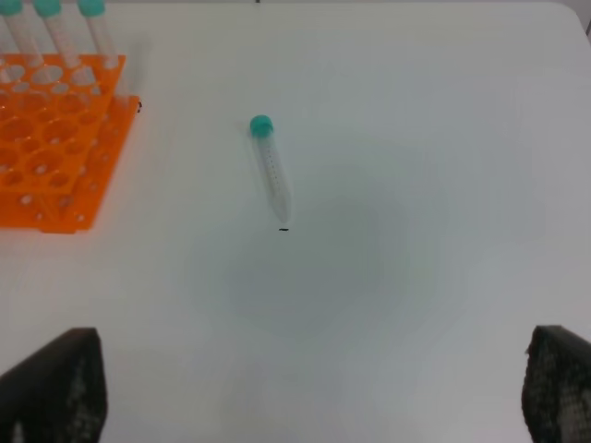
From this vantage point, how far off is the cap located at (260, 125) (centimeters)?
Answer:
roughly 52.2 cm
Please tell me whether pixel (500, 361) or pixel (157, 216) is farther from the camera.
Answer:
pixel (157, 216)
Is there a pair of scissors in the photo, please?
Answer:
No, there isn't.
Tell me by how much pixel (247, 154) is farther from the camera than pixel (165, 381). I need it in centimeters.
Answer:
roughly 14.0 cm
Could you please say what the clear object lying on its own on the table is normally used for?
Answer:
It is normally used for holding small samples or liquids.
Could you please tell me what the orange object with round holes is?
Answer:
It is a rack for holding tubes.
